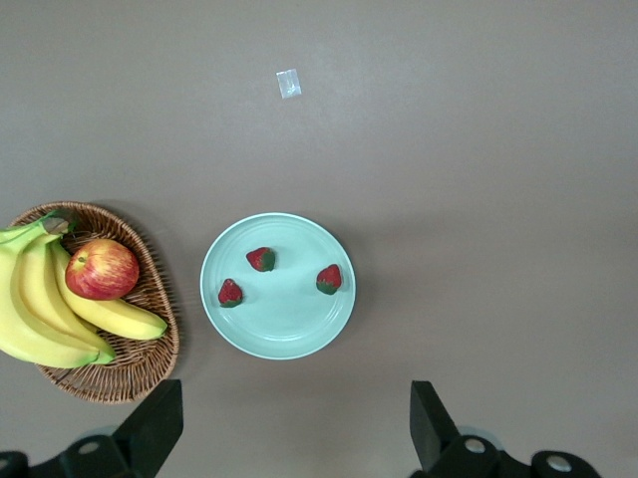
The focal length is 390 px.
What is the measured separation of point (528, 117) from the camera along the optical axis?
465 mm

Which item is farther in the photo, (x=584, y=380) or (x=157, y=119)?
(x=584, y=380)

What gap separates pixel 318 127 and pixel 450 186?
18.0cm

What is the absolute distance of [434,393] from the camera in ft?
0.45

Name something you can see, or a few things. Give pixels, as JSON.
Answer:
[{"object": "small clear scrap", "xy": [288, 84]}]

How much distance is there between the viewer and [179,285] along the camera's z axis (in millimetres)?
521

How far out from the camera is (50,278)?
1.499 feet

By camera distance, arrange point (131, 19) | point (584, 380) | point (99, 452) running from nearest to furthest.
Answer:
point (99, 452) < point (131, 19) < point (584, 380)

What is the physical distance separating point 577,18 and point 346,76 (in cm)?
27.1

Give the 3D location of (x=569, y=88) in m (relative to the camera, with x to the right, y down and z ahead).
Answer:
(0.295, -0.185, 0.456)

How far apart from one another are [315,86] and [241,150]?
0.12 m

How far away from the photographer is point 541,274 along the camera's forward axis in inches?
20.05

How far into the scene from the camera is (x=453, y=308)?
0.52 meters

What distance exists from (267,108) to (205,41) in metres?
0.10

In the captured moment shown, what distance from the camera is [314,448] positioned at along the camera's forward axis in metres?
0.58

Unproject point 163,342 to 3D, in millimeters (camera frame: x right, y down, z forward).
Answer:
(-213, 133, 519)

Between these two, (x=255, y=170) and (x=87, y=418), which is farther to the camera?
(x=87, y=418)

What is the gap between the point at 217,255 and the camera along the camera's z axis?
496 mm
